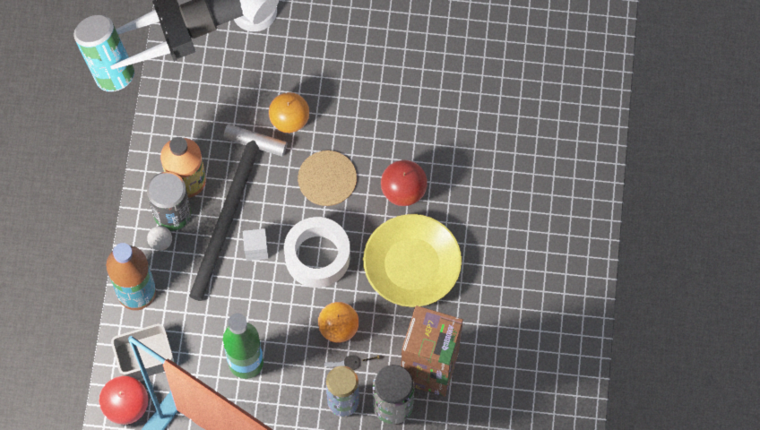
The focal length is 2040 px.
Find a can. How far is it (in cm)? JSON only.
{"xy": [103, 52], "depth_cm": 327.3}
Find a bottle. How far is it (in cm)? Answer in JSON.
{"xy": [185, 163], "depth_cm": 345.9}
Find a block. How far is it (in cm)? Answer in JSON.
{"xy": [255, 245], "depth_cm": 349.2}
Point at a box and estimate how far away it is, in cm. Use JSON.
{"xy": [431, 349], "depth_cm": 327.0}
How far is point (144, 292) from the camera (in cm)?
344.1
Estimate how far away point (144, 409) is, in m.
3.403
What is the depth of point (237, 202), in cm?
355.5
